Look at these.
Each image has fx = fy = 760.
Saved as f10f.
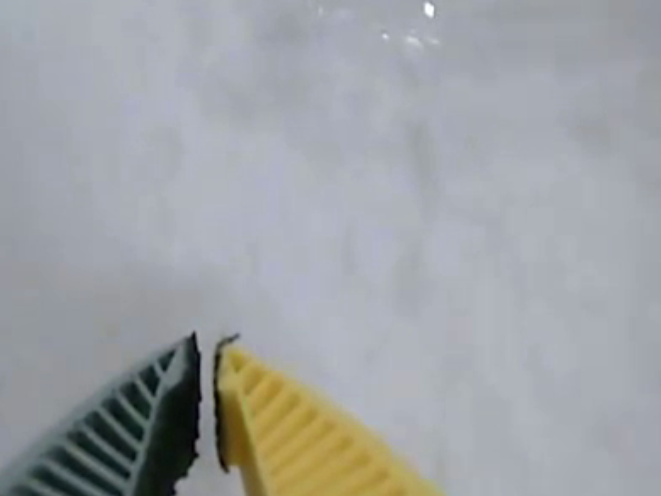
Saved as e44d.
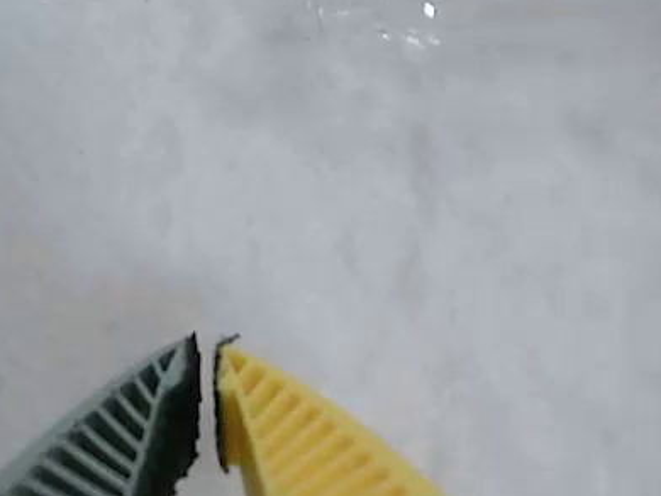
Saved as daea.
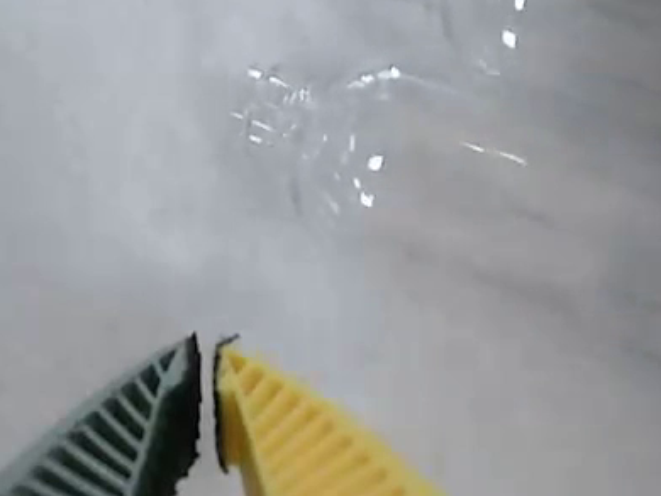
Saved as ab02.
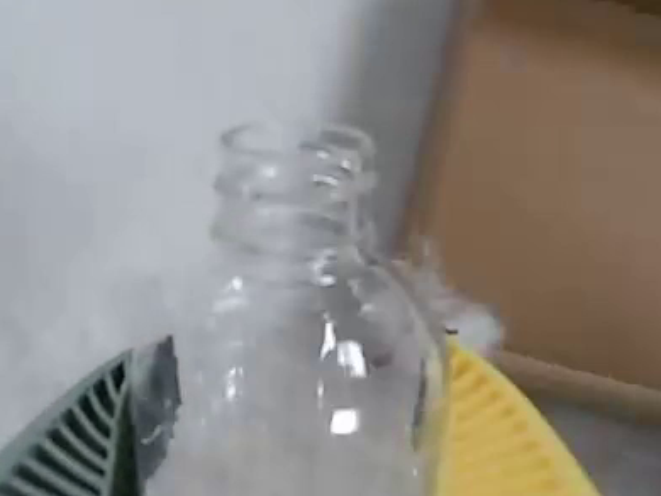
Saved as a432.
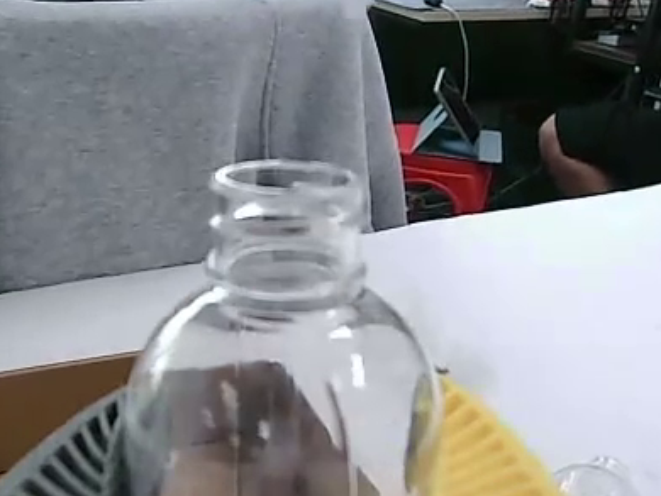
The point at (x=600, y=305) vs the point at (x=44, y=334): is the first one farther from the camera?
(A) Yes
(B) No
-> (A) Yes
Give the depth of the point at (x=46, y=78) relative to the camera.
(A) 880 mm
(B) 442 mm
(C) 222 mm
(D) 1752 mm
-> (B) 442 mm
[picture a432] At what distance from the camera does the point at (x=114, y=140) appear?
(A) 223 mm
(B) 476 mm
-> (B) 476 mm
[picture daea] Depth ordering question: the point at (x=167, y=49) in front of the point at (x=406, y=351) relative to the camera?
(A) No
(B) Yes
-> (A) No
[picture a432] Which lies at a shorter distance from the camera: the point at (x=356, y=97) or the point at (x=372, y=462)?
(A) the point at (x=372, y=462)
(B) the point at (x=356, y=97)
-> (A) the point at (x=372, y=462)
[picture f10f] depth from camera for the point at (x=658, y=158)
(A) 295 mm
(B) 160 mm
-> (B) 160 mm
